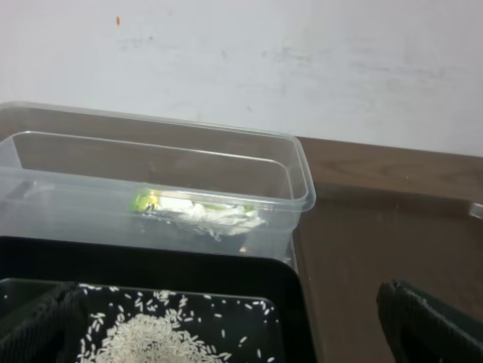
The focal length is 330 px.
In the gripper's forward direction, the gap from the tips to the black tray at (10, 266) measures 14.6 cm.
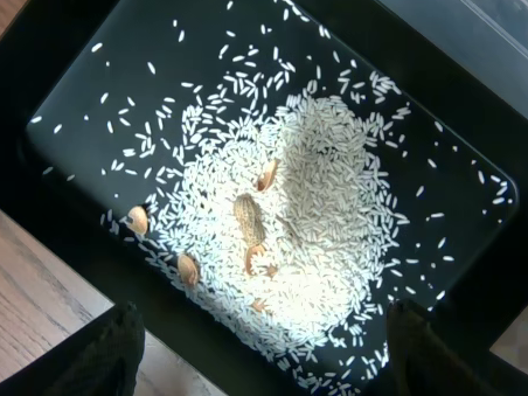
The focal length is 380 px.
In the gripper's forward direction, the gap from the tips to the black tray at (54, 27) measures 13.9 cm.
